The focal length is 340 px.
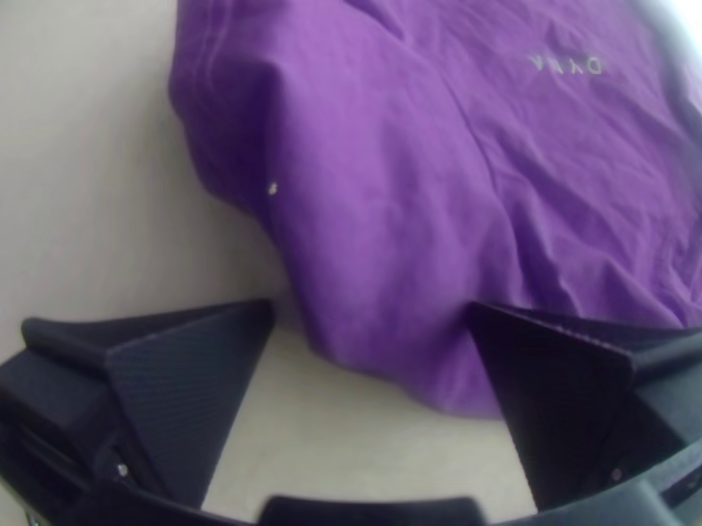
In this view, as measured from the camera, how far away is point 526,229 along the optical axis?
117 millimetres

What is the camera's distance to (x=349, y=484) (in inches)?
4.72

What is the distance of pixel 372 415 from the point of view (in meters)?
0.12

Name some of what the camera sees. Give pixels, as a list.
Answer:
- shirt [373,215]

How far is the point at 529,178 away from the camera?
12.0 centimetres

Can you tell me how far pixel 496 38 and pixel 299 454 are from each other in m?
0.20

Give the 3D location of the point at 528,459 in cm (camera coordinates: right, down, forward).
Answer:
(4.6, 5.5, 7.0)

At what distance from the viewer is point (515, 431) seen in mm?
78

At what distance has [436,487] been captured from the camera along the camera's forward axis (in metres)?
0.12

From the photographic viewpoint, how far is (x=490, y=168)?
0.390 ft

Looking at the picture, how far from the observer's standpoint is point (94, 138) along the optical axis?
113 mm

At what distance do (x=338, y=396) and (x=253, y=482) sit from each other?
58 millimetres

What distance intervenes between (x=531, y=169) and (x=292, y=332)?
0.12 m

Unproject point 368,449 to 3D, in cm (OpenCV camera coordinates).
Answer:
(0.6, 7.6, 12.1)

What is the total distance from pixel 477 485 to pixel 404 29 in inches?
8.26
